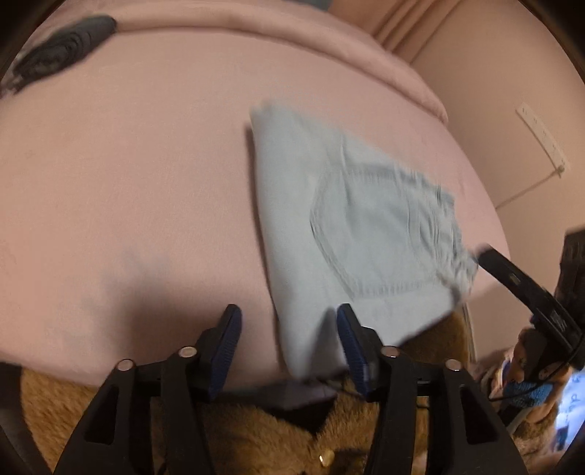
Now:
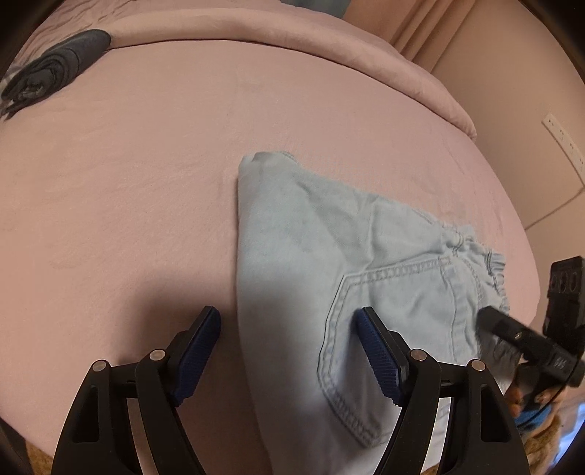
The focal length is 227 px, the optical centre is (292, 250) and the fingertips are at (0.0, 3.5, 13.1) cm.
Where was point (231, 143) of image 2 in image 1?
[236, 108]
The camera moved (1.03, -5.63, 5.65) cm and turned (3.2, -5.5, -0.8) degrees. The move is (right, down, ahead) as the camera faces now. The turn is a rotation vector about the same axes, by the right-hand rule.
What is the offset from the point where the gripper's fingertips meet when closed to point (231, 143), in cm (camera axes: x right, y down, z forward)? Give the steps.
Match in image 1: (236, 108)
Lens distortion: too large to triangulate
Depth by eye: about 15.7 cm
Right of the camera: about -4.7 cm
Down from the camera: about -8.3 cm
From the fingertips = (right, down, depth) - fingertips = (-4.7, -8.3, 15.7) - (0.0, 3.5, 13.1) = (-4.7, -11.8, 2.6) cm
Would the fingertips close on that exact spot? no
